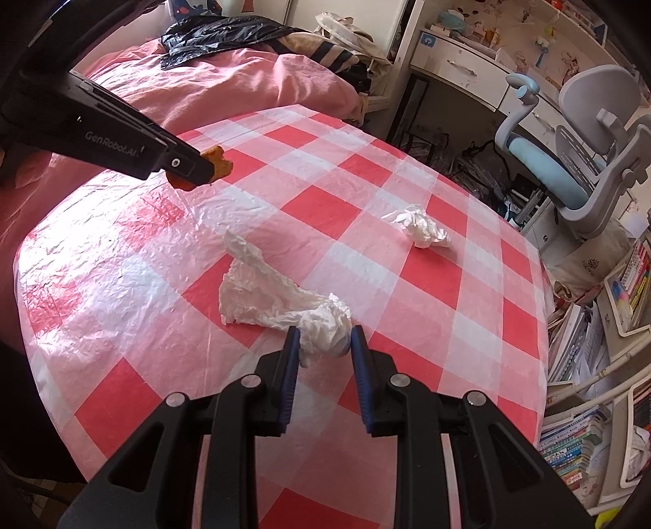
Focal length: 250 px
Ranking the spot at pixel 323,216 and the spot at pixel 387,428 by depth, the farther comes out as the spot at pixel 323,216.
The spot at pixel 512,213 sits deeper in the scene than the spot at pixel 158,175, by 0.829 m.
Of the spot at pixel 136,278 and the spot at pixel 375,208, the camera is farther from the spot at pixel 375,208.
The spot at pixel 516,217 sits 0.671 m from the camera.
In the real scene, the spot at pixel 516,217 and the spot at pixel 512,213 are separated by 0.499 m, point to point.
